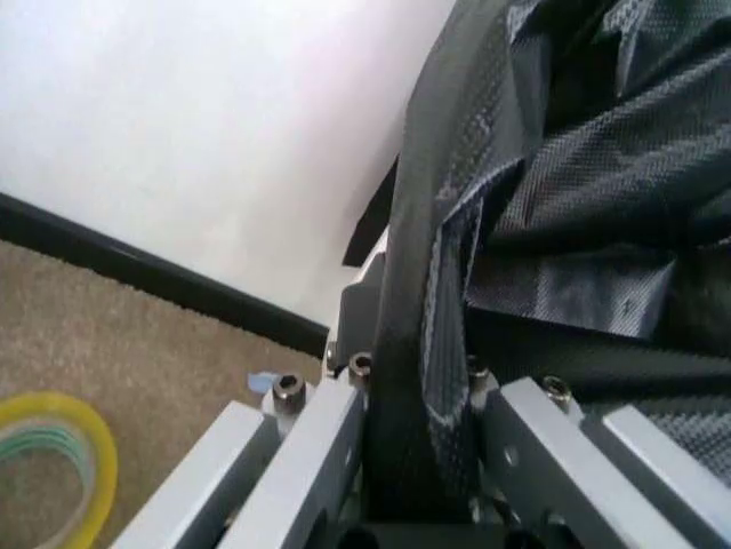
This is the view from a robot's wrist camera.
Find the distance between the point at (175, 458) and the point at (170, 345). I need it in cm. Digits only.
10.3
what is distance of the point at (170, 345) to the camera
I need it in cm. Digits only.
45.3
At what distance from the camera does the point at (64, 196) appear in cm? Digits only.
37.5
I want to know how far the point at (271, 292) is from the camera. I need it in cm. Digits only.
49.2
